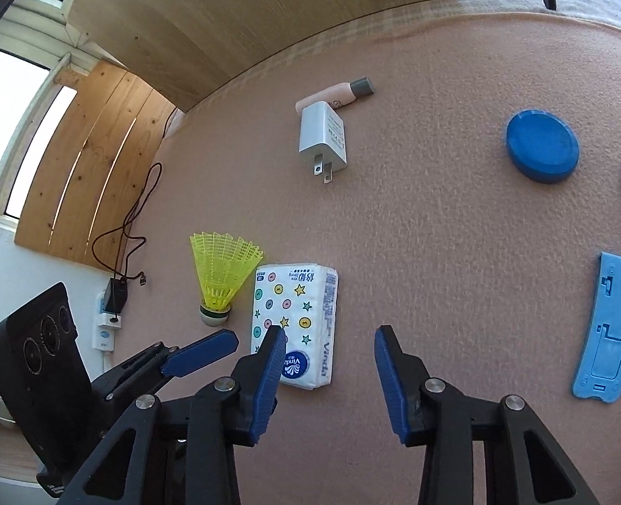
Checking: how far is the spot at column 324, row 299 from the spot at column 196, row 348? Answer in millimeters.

95 millimeters

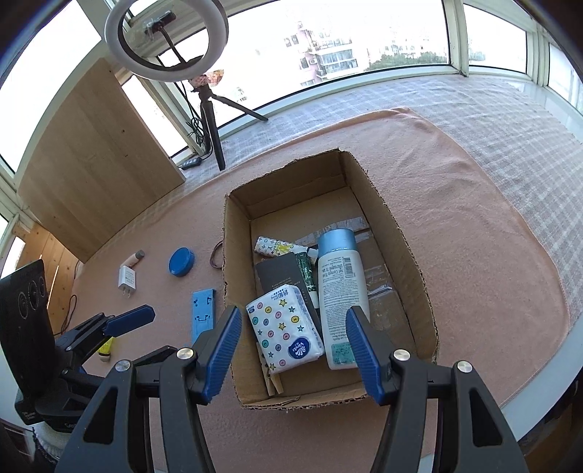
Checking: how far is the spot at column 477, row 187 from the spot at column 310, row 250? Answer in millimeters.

262 millimeters

